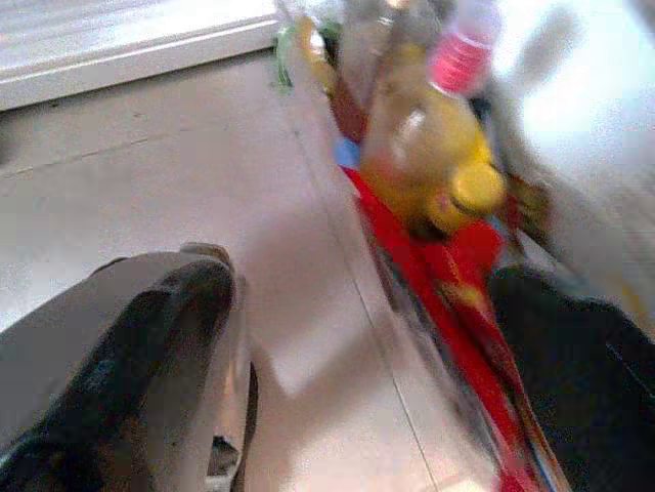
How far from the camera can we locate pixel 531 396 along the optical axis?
86 mm

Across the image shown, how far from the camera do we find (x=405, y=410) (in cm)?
55.2

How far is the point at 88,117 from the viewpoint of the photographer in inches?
23.76

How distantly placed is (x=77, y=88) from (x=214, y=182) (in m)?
0.24

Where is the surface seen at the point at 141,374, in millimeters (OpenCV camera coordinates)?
(-27, 20, 60)

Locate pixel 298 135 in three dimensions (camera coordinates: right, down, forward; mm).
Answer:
(-44, -161, 630)

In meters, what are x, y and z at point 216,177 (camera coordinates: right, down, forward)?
(-0.162, -0.093, 0.601)

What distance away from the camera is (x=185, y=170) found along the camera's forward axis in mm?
599

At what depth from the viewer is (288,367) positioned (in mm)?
549

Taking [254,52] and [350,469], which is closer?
[350,469]

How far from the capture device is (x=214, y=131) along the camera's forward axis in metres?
0.62

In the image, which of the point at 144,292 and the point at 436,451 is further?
the point at 436,451

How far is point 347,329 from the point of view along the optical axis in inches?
22.42

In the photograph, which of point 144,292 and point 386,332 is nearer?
point 144,292

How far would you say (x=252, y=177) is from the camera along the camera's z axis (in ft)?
1.99

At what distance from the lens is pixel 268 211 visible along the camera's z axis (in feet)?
1.96

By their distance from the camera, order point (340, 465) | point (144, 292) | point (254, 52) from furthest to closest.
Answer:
point (254, 52), point (340, 465), point (144, 292)

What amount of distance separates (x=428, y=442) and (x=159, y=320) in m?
0.56

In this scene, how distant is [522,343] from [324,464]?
513mm

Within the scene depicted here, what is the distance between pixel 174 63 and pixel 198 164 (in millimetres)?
154

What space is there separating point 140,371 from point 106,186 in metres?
0.60

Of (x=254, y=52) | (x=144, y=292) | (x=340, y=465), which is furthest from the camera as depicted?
(x=254, y=52)
